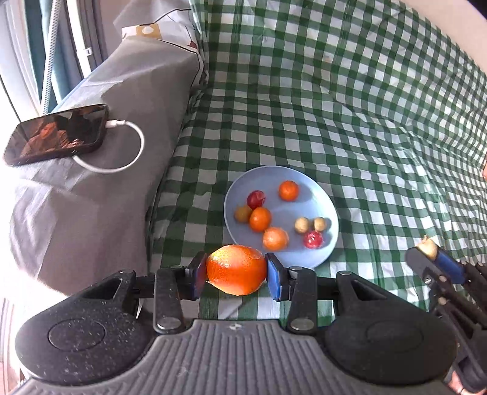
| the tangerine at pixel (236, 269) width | 0.035 m |
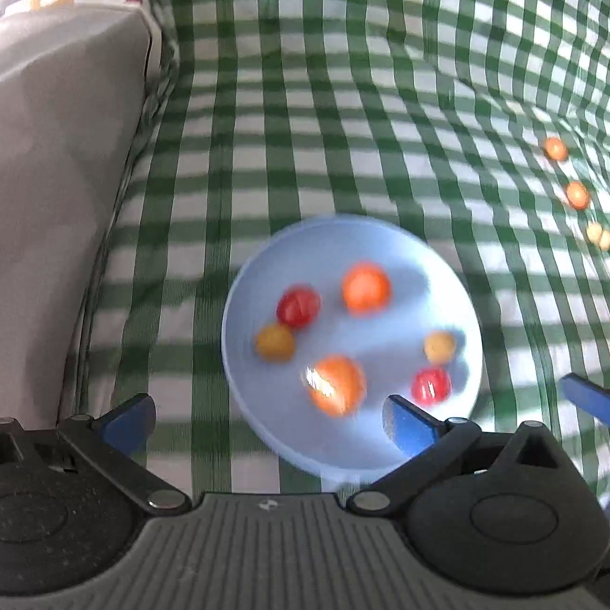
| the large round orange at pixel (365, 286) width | 0.038 m |
